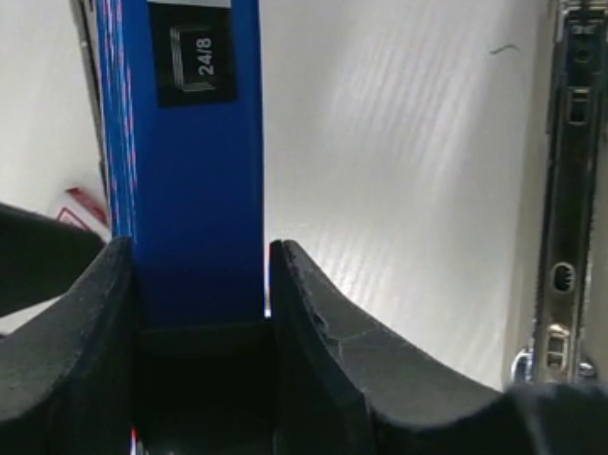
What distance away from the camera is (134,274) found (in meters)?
0.12

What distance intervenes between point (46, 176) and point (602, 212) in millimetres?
254

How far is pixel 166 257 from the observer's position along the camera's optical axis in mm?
122

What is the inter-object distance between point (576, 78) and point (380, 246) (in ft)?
0.32

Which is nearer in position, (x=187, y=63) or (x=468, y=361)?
(x=187, y=63)

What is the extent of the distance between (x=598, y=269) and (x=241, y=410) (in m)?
0.16

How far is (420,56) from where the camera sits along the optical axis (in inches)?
11.03

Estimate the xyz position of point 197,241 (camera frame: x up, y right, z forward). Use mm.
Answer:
(-2, -18, 122)

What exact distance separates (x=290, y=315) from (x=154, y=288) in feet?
0.10

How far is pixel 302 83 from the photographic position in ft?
0.98

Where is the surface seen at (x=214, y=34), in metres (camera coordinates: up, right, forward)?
(0.030, -0.014, 0.112)

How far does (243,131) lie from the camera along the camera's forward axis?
0.387ft

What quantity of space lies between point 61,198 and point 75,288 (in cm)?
25.8

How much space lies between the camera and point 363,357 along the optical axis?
0.289 feet

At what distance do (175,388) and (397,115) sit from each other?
7.36 inches

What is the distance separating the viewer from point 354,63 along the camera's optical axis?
29.0 centimetres

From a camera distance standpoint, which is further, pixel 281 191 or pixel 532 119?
pixel 281 191

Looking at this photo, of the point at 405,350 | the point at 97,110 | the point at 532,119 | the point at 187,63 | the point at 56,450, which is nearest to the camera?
the point at 56,450

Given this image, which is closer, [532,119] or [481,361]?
[532,119]

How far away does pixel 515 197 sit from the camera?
275 mm

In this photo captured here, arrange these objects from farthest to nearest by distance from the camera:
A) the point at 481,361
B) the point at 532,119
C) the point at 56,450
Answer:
1. the point at 481,361
2. the point at 532,119
3. the point at 56,450

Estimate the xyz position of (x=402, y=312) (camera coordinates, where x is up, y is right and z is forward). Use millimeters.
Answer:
(-33, 37, 297)

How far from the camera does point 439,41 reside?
27.7 cm
